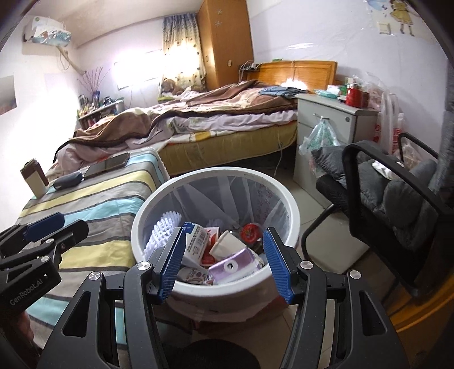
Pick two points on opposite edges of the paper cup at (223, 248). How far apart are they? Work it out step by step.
Physical size ≈ 4.8 cm
Edges: (214, 257), (237, 237)
Size in pixels = sqrt((237 - 214)^2 + (257 - 237)^2) = 30 px
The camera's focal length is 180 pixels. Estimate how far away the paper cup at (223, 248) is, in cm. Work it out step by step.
Distance from the camera = focal length * physical size / size in pixels = 180 * 4.8 / 30 = 28.8 cm
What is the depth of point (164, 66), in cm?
216.9
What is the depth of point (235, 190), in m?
0.339
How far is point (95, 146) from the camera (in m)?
0.783
